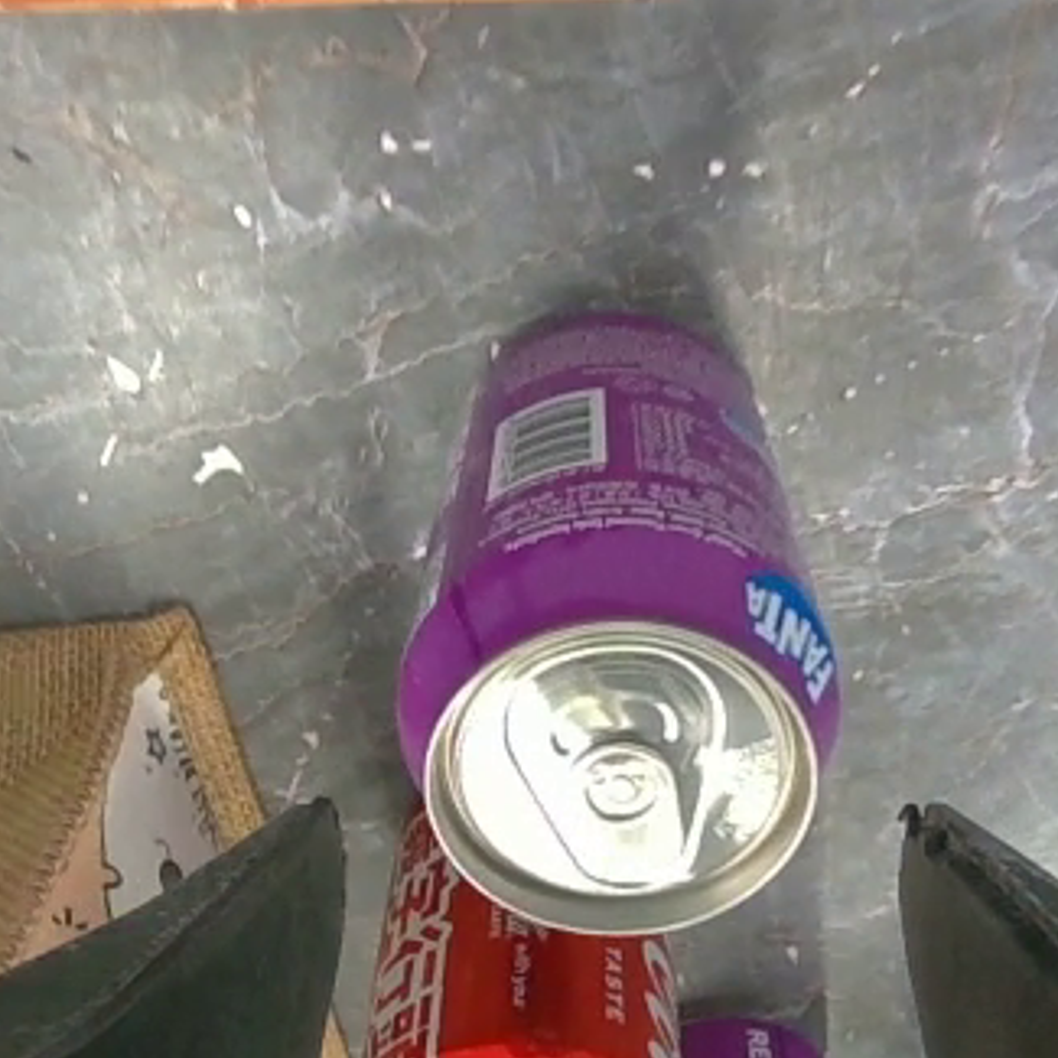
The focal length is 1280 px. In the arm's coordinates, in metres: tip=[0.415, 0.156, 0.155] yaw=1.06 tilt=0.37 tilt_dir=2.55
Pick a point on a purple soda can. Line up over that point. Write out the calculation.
Purple soda can: pixel (616, 698)
Spot straight below the gripper: (613, 736)
Error right in the image ≈ 0.000 m
Error up in the image ≈ 0.006 m
Image right, in the arm's axes = (cos(yaw), sin(yaw)) = (cos(1.06), sin(1.06)) = (0.489, 0.872)
Image up, in the arm's axes = (-sin(yaw), cos(yaw)) = (-0.872, 0.489)
Move = error right * image right + error up * image up = 0.000 * (0.489, 0.872) + 0.006 * (-0.872, 0.489) = (-0.005, 0.003) m
Goal = tip + move = (0.415, 0.156) + (-0.005, 0.003) = (0.410, 0.159) m
Distance to move = sqrt((-0.005)^2 + 0.003^2) = 0.006 m
Lined up before moving (within 0.02 m)? 0.006 < 0.02, so yes
